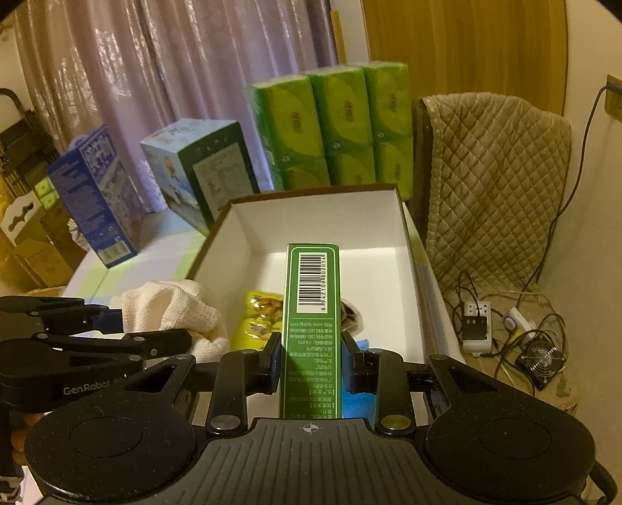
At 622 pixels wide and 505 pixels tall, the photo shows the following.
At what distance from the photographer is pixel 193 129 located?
47.7 cm

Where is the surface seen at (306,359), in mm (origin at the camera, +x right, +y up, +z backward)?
(-2, -40, -125)

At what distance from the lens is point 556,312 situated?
60.8 centimetres

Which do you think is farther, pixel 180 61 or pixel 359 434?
pixel 180 61

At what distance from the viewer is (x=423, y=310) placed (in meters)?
0.239

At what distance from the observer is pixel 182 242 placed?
0.574 metres

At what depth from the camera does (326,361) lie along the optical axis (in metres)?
0.125

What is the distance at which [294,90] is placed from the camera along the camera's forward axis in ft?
1.152

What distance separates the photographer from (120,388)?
0.201ft

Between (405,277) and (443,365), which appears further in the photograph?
(405,277)

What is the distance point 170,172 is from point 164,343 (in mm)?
429

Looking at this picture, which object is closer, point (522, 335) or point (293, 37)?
point (522, 335)

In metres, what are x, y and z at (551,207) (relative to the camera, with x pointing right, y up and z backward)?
(0.614, 0.158, -0.542)

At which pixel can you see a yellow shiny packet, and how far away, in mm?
(259, 323), 377 mm

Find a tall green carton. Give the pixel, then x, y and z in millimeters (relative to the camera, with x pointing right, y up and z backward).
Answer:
(311, 323), at (1, -25, -134)

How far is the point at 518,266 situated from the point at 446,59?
0.577 metres

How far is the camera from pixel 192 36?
0.949 metres

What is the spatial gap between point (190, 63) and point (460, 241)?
54.56 inches

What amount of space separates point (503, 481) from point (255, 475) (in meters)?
0.046
